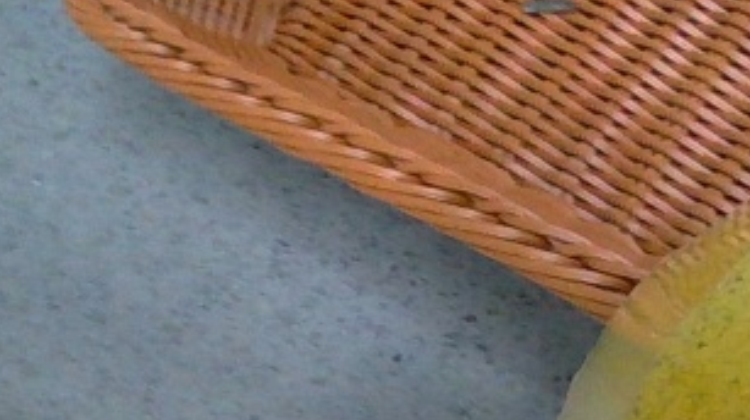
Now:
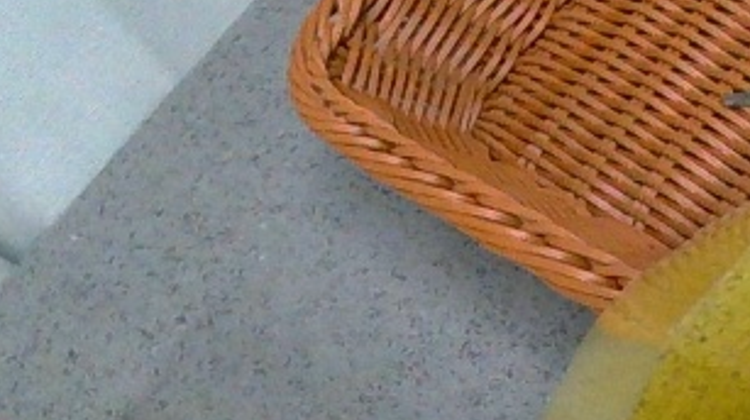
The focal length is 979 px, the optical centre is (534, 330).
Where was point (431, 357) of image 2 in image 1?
[238, 280]
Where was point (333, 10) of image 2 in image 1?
out of view
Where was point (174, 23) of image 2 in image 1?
out of view
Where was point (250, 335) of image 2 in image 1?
[39, 270]
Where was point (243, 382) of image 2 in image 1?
[34, 319]
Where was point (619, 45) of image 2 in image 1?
out of view
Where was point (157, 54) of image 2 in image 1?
out of view
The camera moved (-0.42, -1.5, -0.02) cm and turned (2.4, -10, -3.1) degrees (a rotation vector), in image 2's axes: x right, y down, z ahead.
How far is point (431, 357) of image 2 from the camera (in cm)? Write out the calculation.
Match in image 1: (238, 280)
Lens distortion: small
Without the rotation = (238, 280) rotated by (-2.4, 10, 3.1) degrees = (419, 311)
Shift in y = 311 − 357 = -46 px
Pixels from centre = 311 − 330 = -19 px
Depth = (focal length × move down − pixels from centre × move ahead) / shift = (979 × (-1.5) − (-19) × (-0.02)) / (-46) = (-1468.5 − 0.38) / (-46) = -1468.88 / (-46) = 31.9 cm
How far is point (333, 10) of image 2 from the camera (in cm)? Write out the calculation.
Match in image 1: out of view, so can't triangulate
Depth ≈ 29.8 cm
